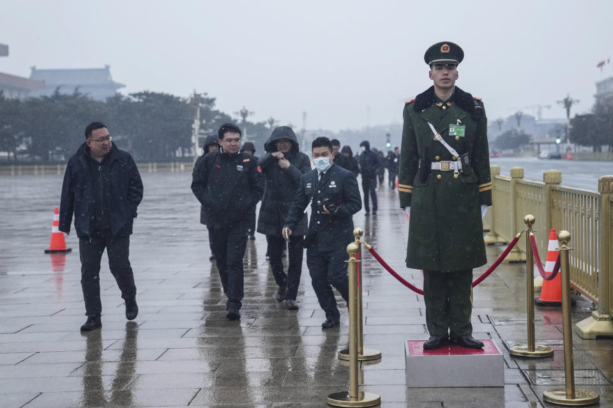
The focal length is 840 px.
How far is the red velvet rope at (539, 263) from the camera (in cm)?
568.0
